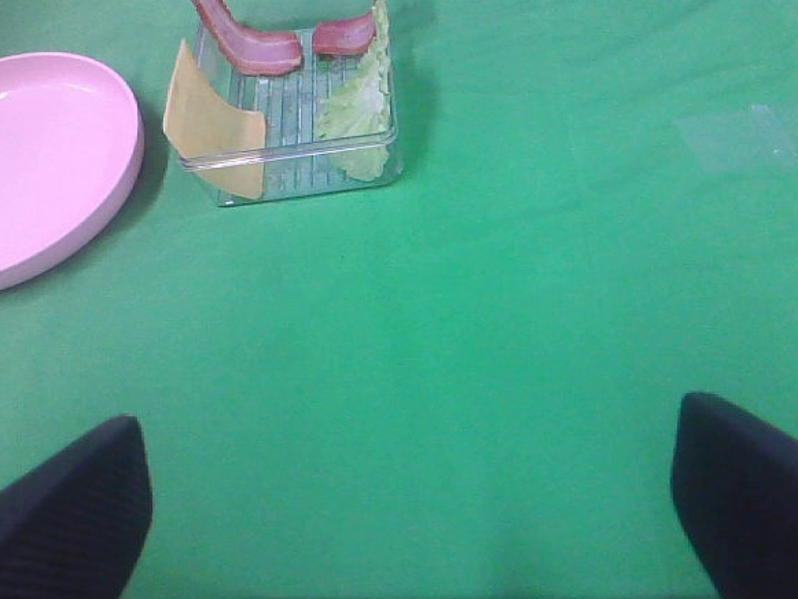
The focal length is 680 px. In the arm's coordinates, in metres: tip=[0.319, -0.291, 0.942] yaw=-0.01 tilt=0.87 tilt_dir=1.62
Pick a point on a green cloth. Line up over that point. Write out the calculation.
Green cloth: pixel (405, 389)
Spot straight below the gripper: (417, 577)
Gap right in the picture ~ -0.004 m
Gap up in the picture ~ 0.089 m
Picture right, in the arm's axes = (cos(yaw), sin(yaw)) = (cos(-0.01), sin(-0.01)) = (1.000, -0.010)
Picture up, in the arm's axes = (-sin(yaw), cos(yaw)) = (0.010, 1.000)
Move = gap right * picture right + gap up * picture up = -0.004 * (1.000, -0.010) + 0.089 * (0.010, 1.000) = (-0.003, 0.089) m
Target = tip + move = (0.319, -0.291) + (-0.003, 0.089) = (0.316, -0.202) m
Length of the move = sqrt((-0.003)**2 + 0.089**2) = 0.089 m
Lined up before moving (within 0.02 m)? 0.089 >= 0.02, so no
